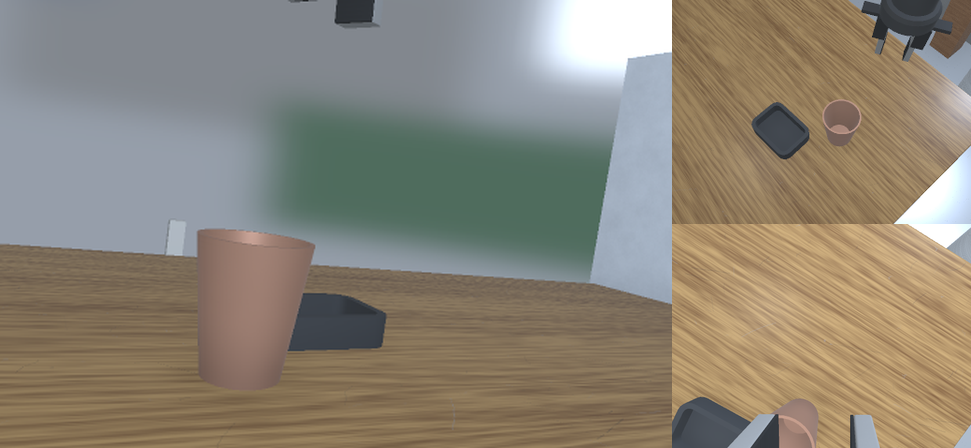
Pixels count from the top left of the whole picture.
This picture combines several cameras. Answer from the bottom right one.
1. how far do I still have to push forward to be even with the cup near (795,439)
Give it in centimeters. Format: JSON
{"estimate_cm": 19.0}
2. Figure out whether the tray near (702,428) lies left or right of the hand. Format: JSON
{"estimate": "left"}
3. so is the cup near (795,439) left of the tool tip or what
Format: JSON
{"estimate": true}
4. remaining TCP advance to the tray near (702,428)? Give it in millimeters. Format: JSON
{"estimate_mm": 210}
